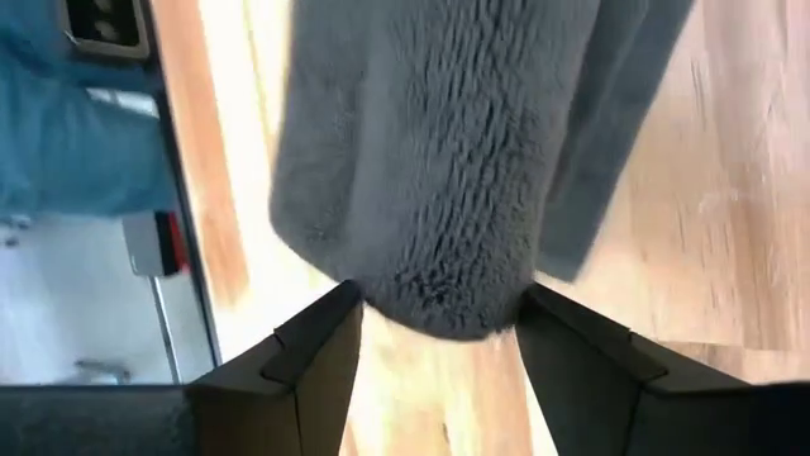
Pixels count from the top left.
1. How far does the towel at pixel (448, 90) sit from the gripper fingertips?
~5.3 cm
